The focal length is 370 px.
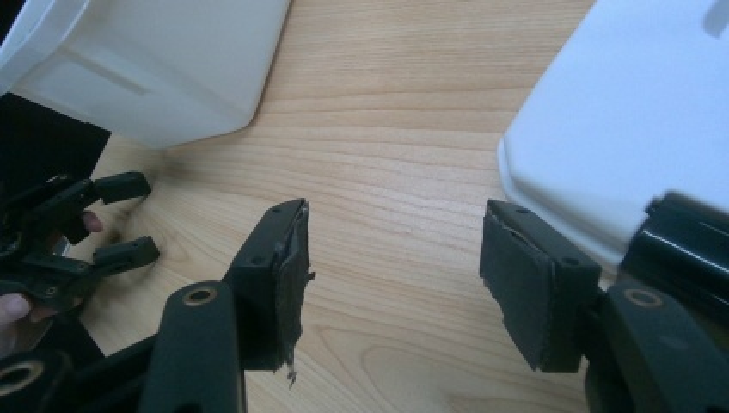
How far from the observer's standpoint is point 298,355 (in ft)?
0.61

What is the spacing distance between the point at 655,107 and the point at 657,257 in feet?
0.14

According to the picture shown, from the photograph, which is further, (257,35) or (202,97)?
(257,35)

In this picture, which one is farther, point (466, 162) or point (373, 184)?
point (373, 184)

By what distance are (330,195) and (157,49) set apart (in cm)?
13.3

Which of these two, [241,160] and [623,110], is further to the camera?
[241,160]

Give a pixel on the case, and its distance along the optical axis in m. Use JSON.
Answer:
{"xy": [626, 110], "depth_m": 0.110}

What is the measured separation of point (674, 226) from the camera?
3.62 inches

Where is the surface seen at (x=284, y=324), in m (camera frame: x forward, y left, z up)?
(0.080, 0.017, -0.025)

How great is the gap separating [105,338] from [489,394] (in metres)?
0.31

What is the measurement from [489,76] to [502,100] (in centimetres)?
1.7

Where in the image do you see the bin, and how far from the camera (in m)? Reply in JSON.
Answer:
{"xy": [164, 59], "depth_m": 0.220}

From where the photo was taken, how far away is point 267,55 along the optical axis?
0.927 ft

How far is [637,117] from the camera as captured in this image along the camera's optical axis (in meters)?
0.11

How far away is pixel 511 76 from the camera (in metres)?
0.17

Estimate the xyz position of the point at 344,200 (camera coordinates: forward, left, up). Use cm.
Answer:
(20.2, 1.0, 0.4)

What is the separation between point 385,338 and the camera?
0.533 feet

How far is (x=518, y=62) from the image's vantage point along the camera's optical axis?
169 mm

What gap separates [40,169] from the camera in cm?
45.6
